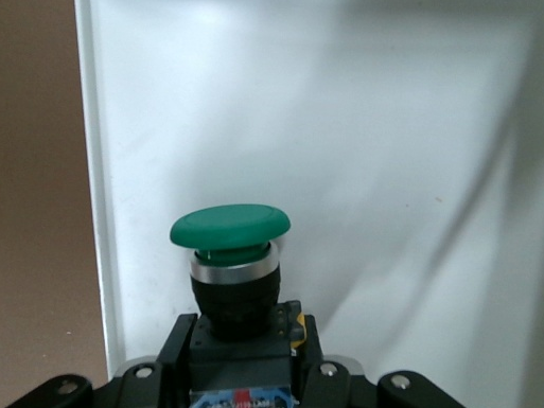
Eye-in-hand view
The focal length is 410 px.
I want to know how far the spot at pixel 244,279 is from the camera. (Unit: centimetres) The spot at pixel 244,279 sits about 13.2cm away.
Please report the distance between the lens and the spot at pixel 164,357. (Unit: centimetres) Looks like 12.9cm.
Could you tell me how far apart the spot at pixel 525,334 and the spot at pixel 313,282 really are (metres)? Looks like 0.132m.
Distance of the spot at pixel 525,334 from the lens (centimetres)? 24.6cm from the camera.
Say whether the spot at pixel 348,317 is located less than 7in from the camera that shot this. no
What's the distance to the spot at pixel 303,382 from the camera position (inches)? Somewhere near 4.9in.
